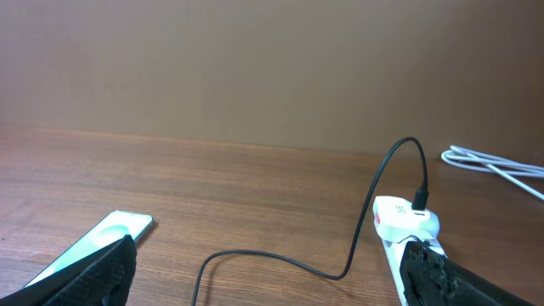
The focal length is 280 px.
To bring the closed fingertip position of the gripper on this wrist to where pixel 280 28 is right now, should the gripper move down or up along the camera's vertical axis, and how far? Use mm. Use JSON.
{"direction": "up", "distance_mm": 279}

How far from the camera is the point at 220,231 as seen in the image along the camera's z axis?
378 mm

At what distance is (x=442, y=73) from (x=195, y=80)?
20.03 inches

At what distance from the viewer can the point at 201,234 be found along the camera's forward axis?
14.62 inches

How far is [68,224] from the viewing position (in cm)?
37.8

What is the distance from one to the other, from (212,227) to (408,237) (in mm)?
252

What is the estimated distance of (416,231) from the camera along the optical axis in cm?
32.1

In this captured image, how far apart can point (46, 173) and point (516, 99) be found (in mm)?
913

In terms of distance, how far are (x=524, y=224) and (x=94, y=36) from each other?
2.834ft

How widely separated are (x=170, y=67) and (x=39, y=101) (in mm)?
365

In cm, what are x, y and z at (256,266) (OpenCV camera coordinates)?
(-1.5, 13.5, 32.5)

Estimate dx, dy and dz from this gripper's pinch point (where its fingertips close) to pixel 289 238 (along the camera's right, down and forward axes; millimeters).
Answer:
(27, 81, 276)

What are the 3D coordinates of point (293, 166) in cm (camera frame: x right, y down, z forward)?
(4.9, 2.8, 55.8)

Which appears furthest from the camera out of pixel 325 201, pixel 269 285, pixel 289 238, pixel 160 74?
pixel 160 74

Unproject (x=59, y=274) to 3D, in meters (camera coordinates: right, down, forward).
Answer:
(-0.051, 0.030, 0.067)

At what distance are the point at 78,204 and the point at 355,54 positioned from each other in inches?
21.82

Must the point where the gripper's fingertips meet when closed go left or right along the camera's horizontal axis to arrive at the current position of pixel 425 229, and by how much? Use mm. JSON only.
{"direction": "right", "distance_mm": 183}

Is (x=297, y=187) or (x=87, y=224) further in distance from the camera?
(x=297, y=187)

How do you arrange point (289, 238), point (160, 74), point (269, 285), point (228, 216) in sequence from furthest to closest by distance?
point (160, 74) → point (228, 216) → point (289, 238) → point (269, 285)

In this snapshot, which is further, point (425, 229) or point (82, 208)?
point (82, 208)

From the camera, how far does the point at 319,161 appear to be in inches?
22.90

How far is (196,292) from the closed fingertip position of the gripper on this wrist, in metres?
0.24

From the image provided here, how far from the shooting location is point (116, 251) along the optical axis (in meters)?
0.08

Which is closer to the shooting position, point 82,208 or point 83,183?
point 82,208

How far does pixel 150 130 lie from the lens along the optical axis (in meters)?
0.67

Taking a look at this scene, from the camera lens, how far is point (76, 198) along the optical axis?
0.43m

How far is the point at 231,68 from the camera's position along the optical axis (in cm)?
58.7
